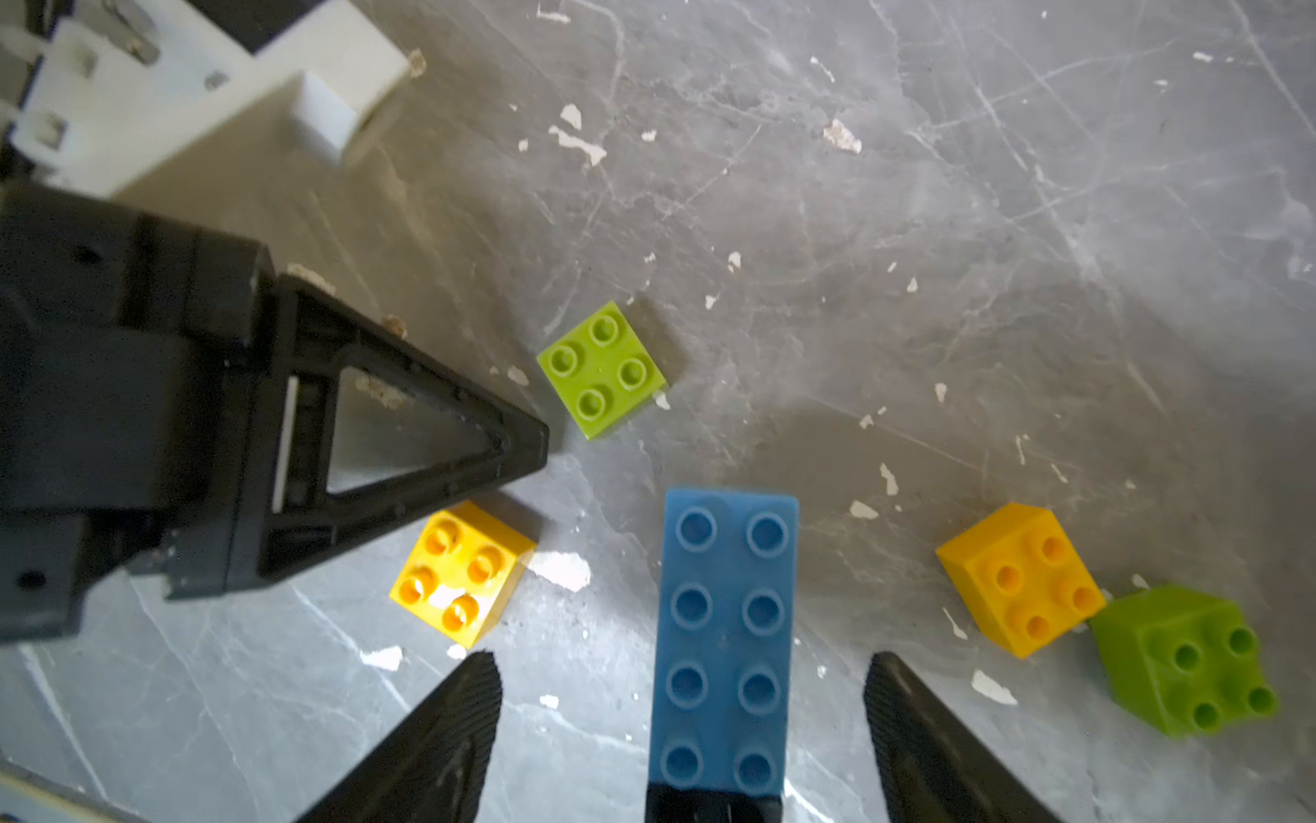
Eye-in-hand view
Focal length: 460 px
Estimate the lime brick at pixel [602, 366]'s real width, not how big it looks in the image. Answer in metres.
Just about 0.032 m.

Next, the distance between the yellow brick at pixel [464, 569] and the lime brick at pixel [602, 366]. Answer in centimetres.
About 7.5 cm.

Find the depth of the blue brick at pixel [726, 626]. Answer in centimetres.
The depth is 9.3 cm.

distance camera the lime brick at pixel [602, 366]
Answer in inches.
About 6.0 in from the camera.

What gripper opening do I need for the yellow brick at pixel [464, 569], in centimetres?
I'd put it at 3.4 cm.

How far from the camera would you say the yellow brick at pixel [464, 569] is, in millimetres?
Somewhere near 146 mm.

